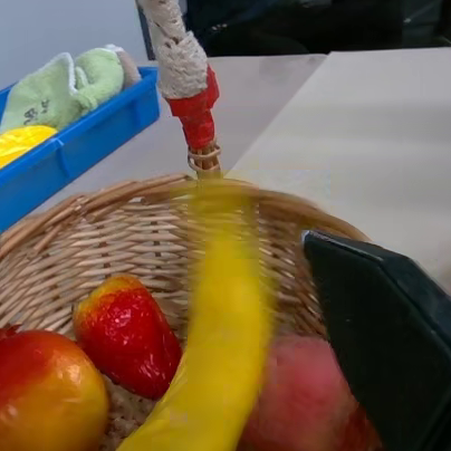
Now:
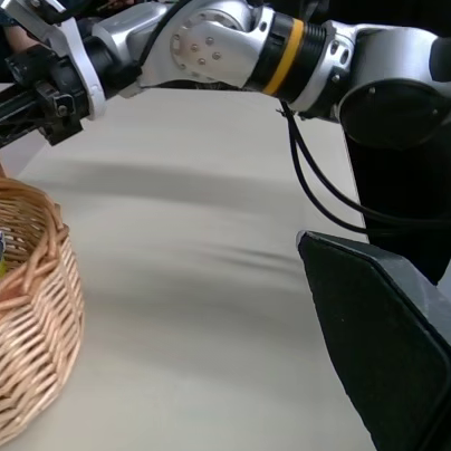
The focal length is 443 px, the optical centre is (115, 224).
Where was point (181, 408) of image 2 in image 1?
out of view
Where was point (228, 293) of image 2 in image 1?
out of view
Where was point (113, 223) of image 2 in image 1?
hidden
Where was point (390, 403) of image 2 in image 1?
on the gripper
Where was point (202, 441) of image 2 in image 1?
out of view
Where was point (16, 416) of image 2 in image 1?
out of view
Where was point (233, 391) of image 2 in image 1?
out of view
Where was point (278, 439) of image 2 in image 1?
out of view
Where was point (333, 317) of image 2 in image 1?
on the gripper
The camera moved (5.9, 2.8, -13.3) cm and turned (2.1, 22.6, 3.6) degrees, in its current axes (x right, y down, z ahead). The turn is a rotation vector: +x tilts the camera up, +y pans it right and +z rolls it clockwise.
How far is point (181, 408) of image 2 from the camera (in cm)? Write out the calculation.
Same point in image 1: out of view, so can't triangulate
Depth ≈ 28.3 cm
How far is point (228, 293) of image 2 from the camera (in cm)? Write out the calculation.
Same point in image 1: out of view, so can't triangulate
Depth ≈ 35.8 cm
